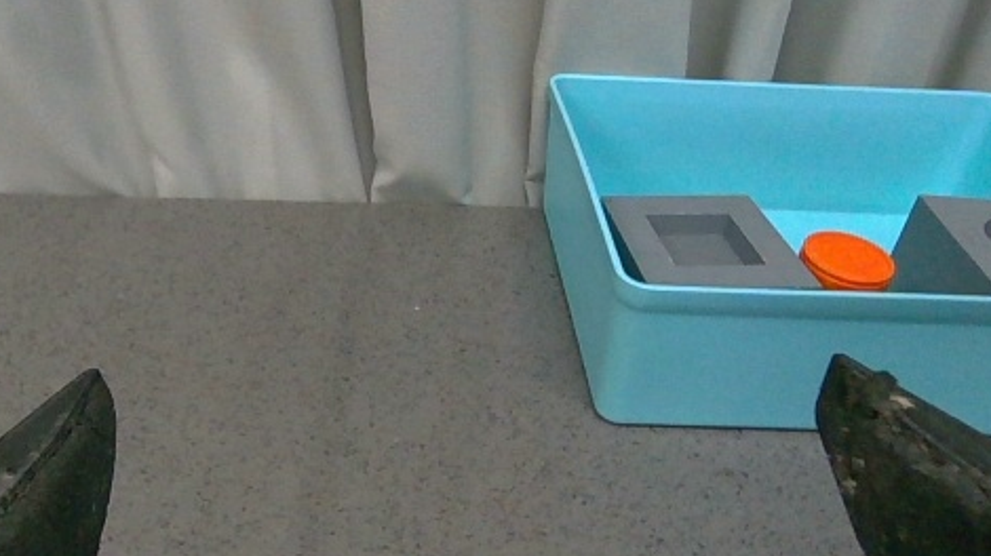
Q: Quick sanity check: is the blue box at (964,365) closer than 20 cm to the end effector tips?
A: no
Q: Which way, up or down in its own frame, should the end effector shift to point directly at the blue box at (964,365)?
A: down
